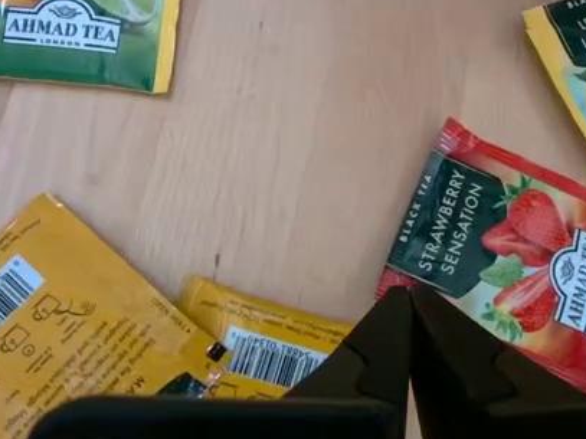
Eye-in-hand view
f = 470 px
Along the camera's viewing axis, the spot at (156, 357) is 131mm out.
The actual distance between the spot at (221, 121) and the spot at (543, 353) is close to 122mm.
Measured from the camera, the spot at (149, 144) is 150mm away.
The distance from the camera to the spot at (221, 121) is 151mm.
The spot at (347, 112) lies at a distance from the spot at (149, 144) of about 63mm.
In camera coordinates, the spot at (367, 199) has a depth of 145mm.
